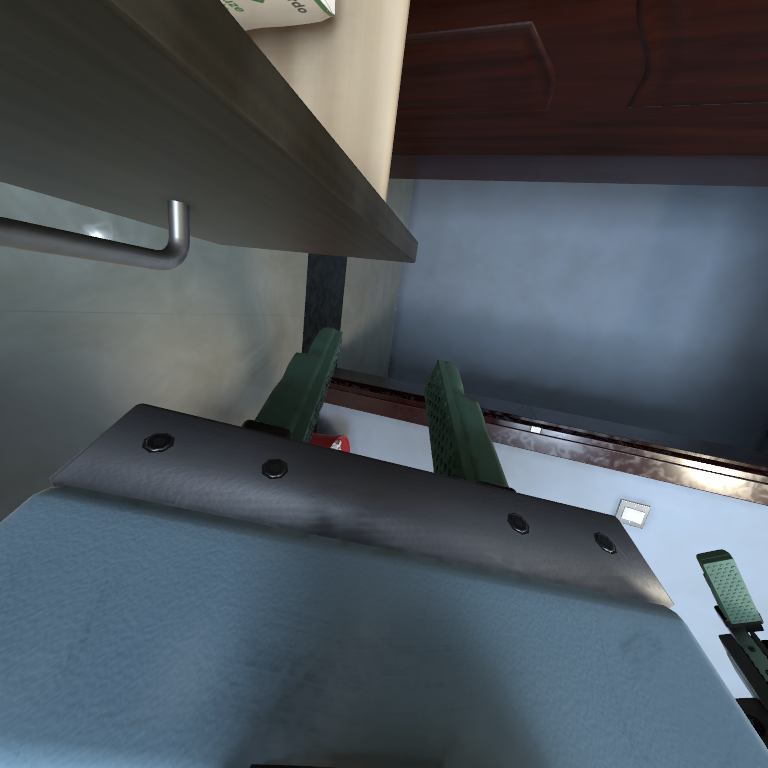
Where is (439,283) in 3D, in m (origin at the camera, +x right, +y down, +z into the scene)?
(0.439, -0.795, 2.438)

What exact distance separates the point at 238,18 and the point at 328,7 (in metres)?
0.061

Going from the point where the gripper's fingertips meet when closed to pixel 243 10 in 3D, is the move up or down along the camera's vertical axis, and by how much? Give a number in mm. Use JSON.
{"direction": "up", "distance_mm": 213}

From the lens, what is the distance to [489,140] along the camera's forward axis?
897mm

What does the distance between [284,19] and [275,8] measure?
0.040 ft

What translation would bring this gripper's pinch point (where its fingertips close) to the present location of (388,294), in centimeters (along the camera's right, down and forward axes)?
(3.3, -65.3, 213.4)

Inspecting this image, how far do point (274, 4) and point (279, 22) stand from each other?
0.067 feet

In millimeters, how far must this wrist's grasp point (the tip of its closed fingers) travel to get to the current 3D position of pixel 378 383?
1232

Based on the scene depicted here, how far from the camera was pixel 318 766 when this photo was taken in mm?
31

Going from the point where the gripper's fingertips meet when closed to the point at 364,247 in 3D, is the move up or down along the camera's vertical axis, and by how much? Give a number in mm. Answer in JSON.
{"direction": "up", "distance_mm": 78}

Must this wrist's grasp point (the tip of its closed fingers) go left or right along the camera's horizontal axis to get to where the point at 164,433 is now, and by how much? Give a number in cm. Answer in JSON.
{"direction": "left", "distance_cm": 4.1}

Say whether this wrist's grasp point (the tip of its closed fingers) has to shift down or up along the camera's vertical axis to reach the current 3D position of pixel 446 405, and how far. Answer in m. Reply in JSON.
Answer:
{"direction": "down", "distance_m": 0.019}

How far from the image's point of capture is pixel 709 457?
38.84 inches

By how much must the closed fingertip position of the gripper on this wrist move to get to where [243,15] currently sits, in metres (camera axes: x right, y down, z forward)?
(-0.087, -0.216, 0.038)

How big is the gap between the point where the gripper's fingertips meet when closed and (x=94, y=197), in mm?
175

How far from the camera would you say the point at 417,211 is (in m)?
2.382

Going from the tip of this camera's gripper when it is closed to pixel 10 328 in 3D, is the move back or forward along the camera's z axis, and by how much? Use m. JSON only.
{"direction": "forward", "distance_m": 0.326}

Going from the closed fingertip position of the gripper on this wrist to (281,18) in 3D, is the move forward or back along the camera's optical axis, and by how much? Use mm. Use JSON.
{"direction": "forward", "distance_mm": 39}

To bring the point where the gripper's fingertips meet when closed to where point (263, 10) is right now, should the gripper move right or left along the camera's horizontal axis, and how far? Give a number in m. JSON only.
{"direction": "left", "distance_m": 0.073}

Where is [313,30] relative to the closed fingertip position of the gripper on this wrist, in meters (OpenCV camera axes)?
(-0.047, -0.222, 0.050)
